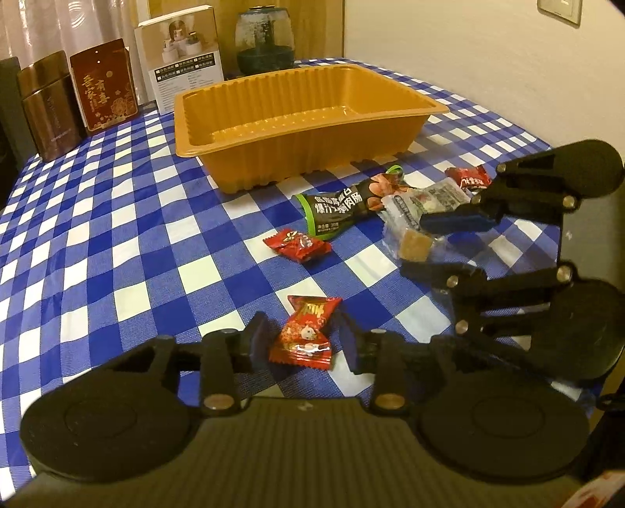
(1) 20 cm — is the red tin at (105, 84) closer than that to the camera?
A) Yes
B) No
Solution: B)
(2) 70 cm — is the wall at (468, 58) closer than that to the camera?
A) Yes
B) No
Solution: A)
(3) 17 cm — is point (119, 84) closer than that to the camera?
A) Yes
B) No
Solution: B)
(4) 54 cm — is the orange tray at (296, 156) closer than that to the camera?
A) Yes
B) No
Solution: A)
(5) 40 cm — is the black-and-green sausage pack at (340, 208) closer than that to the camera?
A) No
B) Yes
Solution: B)
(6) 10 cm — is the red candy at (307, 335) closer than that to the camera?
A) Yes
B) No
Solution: B)
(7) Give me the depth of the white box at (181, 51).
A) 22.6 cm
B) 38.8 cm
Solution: B)
